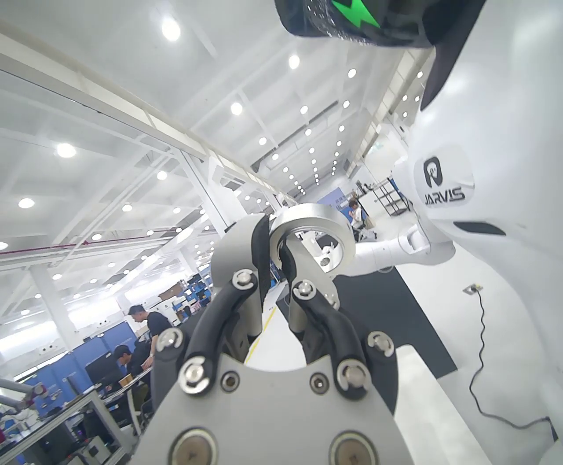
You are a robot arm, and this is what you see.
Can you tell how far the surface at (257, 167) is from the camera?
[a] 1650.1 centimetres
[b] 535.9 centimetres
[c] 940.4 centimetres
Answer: [c]
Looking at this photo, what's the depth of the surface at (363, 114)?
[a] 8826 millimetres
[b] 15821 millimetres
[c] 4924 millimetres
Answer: [a]
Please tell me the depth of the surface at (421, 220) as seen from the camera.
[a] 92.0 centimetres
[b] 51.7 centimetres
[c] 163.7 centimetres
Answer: [b]
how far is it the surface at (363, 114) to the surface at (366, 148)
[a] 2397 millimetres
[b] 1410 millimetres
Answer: [b]
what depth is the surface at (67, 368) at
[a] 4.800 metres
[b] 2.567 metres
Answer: [a]
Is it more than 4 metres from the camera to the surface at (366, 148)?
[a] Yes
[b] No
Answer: [a]
